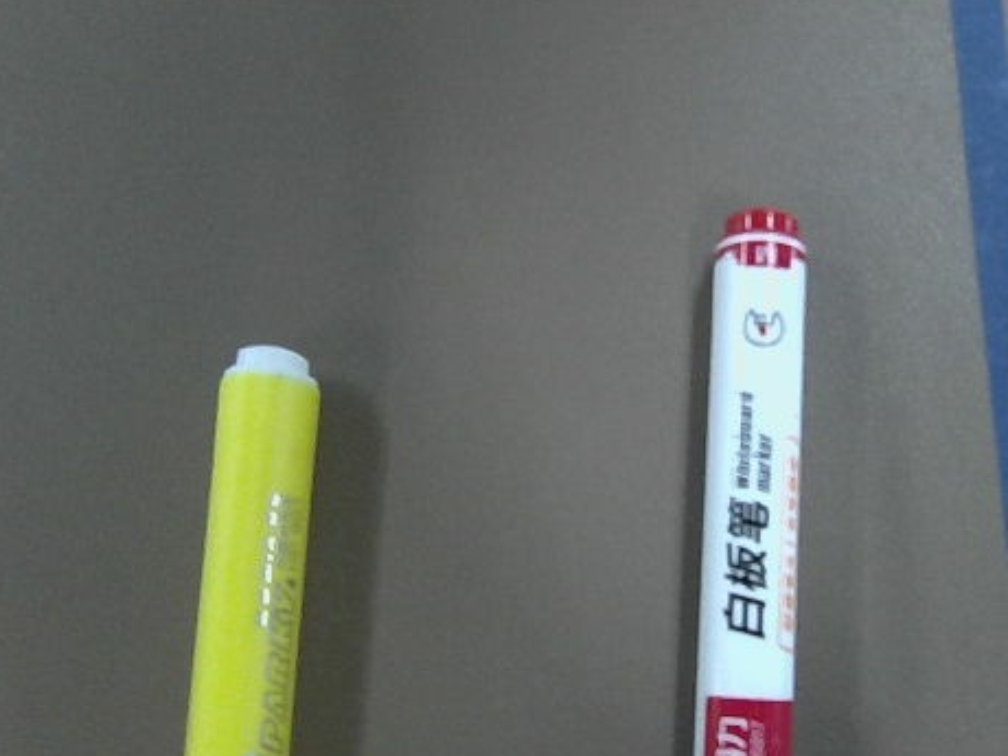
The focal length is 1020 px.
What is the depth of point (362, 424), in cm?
17.6
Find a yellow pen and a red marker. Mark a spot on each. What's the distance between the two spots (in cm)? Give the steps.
Yellow pen: at (253, 665), depth ≈ 15.5 cm
Red marker: at (750, 599), depth ≈ 15.7 cm
Difference across the image ≈ 7.7 cm
Depth difference = 15.7 − 15.5 = 0.2 cm
Distance = √(difference across the image² + depth difference²) = √(7.7² + 0.2²) = 7.7 cm
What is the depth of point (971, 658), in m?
0.169
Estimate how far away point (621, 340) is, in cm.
18.0
